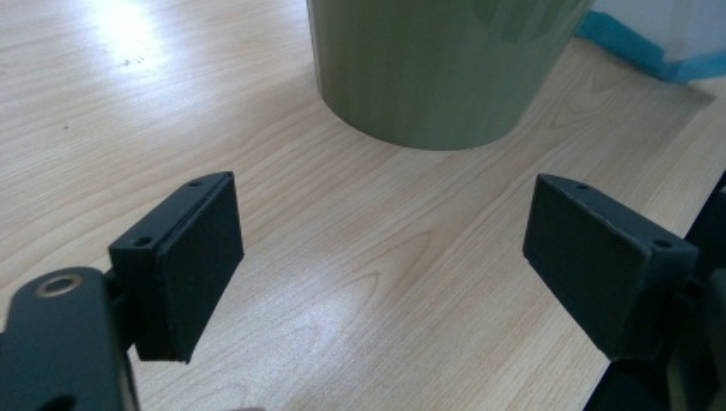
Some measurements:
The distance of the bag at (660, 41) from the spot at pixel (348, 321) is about 33.5 cm.
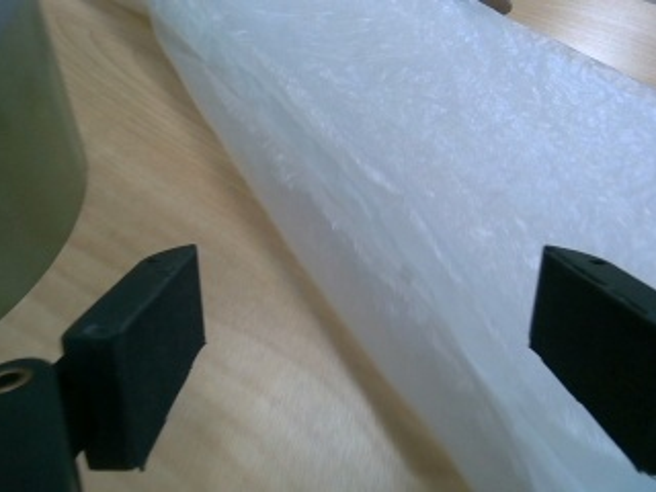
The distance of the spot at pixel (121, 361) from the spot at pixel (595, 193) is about 19.3 cm.
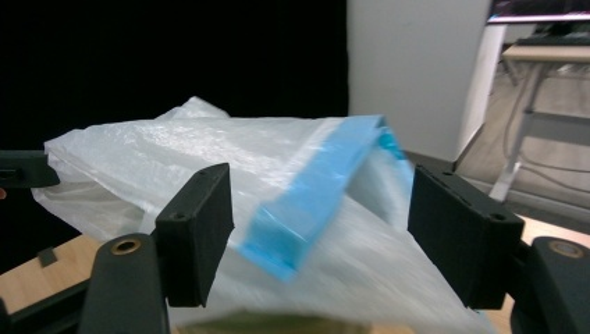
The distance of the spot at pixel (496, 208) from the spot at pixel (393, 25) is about 187.1 cm.
